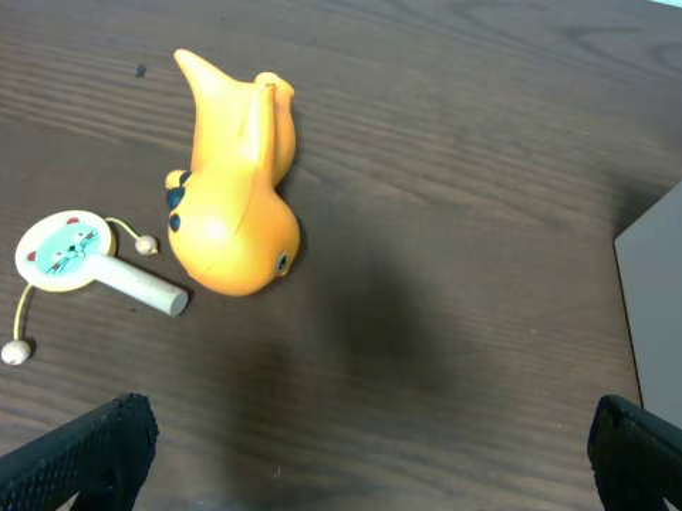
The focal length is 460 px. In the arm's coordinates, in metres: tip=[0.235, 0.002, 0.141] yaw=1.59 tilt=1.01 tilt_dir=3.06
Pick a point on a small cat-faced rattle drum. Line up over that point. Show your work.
Small cat-faced rattle drum: pixel (67, 247)
Where the gripper would land: (314, 485)
Error right in the picture ≈ -0.148 m
Error up in the picture ≈ 0.117 m
Picture right, in the arm's axes = (cos(yaw), sin(yaw)) = (cos(1.59), sin(1.59)) = (-0.019, 1.000)
Picture up, in the arm's axes = (-sin(yaw), cos(yaw)) = (-1.000, -0.019)
Move = error right · picture right + error up · picture up = -0.148 · (-0.019, 1.000) + 0.117 · (-1.000, -0.019) = (-0.114, -0.150) m
Target = tip + move = (0.235, 0.002) + (-0.114, -0.150) = (0.121, -0.148) m
Distance to move = √((-0.114)² + (-0.150)²) = 0.188 m
Already lined up (within 0.02 m)? 0.188 ≥ 0.02, so no
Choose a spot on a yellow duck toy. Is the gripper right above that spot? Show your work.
Yellow duck toy: pixel (235, 226)
Where the gripper would land: (314, 485)
Error right in the picture ≈ -0.048 m
Error up in the picture ≈ 0.106 m
Picture right, in the arm's axes = (cos(yaw), sin(yaw)) = (cos(1.59), sin(1.59)) = (-0.019, 1.000)
Picture up, in the arm's axes = (-sin(yaw), cos(yaw)) = (-1.000, -0.019)
Move = error right · picture right + error up · picture up = -0.048 · (-0.019, 1.000) + 0.106 · (-1.000, -0.019) = (-0.105, -0.050) m
Target = tip + move = (0.235, 0.002) + (-0.105, -0.050) = (0.130, -0.048) m
Distance to move = √((-0.105)² + (-0.050)²) = 0.116 m
Lined up (within 0.02 m)? 0.116 ≥ 0.02, so no
